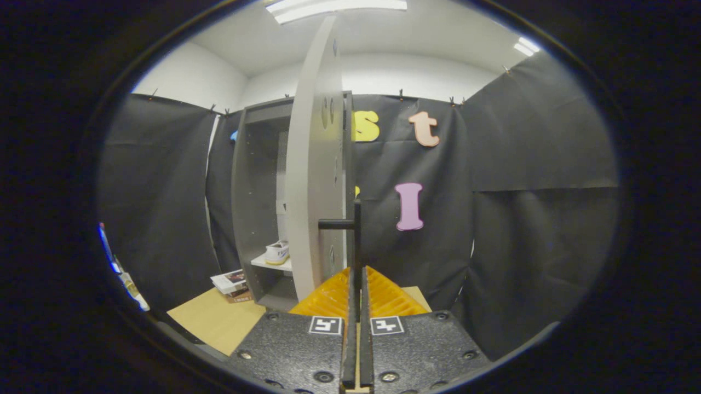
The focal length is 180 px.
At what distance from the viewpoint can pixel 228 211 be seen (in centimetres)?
96.5

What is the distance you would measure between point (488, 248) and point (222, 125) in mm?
2070

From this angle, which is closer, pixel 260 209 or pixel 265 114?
pixel 265 114

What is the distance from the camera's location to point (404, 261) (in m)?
1.049

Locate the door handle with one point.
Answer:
(356, 241)

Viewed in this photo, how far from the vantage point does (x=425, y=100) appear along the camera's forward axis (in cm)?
95.9

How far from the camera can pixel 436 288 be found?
41.38 inches

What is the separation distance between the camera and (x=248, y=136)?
1.661 ft

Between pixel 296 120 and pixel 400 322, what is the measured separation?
150mm

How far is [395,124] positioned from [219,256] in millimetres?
1599

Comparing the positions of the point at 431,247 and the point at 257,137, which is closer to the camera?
the point at 257,137

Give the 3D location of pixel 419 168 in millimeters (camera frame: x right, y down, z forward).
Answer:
(382, -244, 998)

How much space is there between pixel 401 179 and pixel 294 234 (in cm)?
96.7

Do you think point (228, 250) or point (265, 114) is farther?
point (228, 250)

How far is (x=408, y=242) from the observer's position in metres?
1.035

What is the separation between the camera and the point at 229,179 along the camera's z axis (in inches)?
38.25

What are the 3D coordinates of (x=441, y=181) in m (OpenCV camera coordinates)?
(0.526, -0.159, 0.998)

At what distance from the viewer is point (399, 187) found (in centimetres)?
100.5

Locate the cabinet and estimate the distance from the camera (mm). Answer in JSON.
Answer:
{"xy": [247, 191], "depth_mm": 540}
